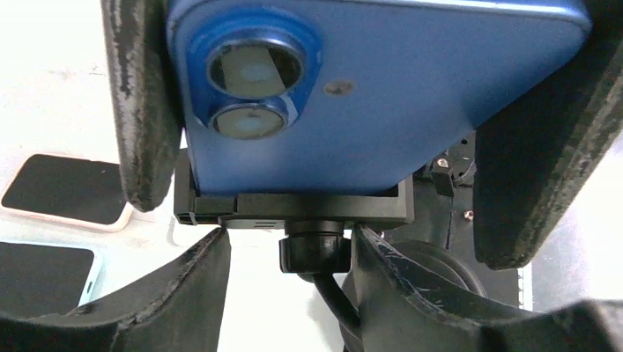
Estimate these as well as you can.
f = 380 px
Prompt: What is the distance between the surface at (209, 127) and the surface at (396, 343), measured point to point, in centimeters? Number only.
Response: 6.3

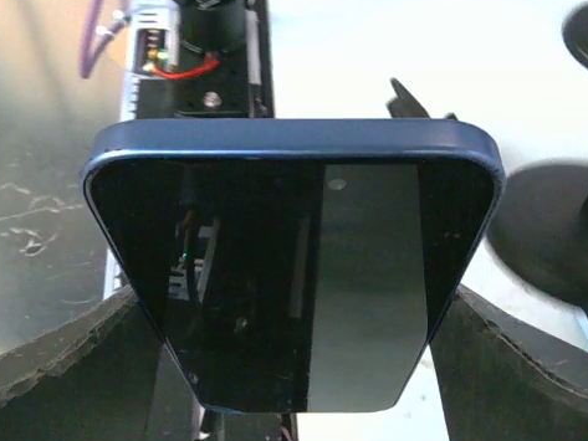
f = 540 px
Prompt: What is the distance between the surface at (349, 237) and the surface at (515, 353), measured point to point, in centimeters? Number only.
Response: 3.4

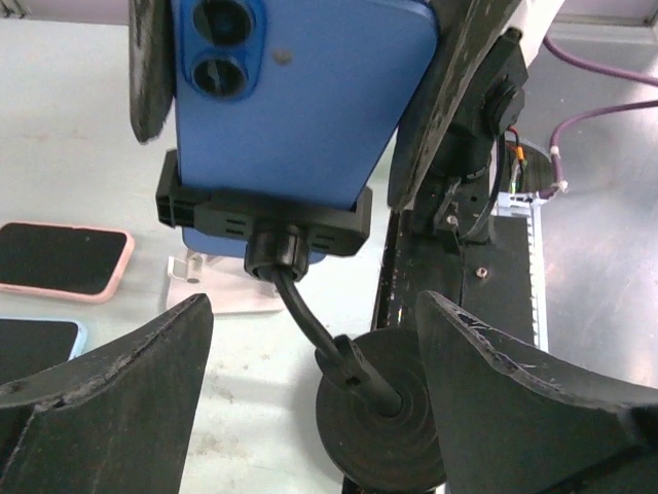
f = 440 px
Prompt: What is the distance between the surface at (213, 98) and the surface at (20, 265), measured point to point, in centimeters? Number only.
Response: 39.0

